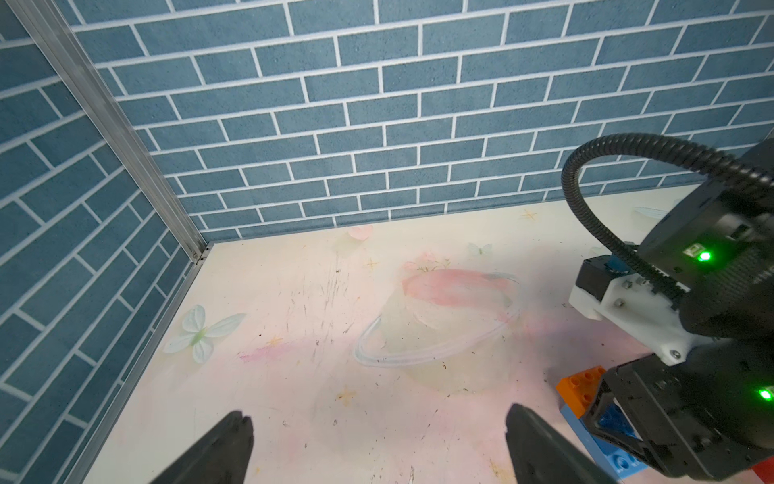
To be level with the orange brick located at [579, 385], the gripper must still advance 0.12m.
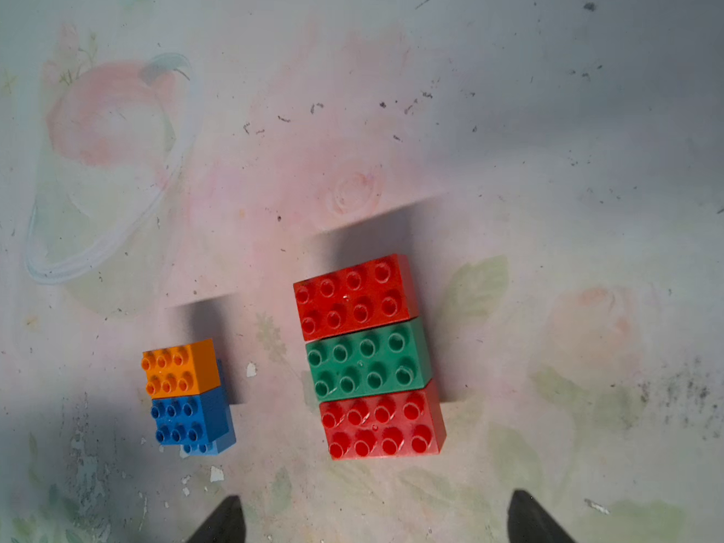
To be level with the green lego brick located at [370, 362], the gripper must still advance 0.10m.
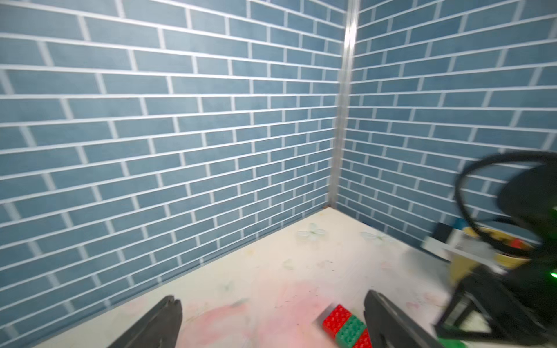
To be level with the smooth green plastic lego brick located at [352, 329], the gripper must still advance 0.16m.
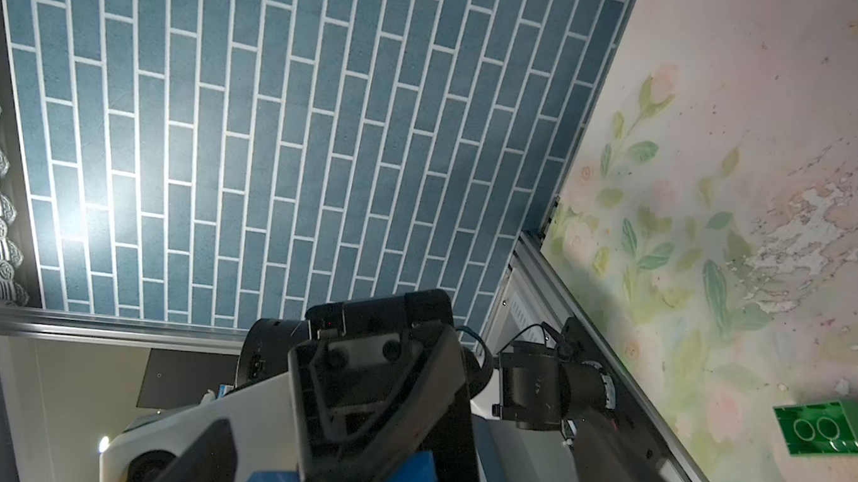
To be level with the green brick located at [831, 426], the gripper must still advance 0.14m.
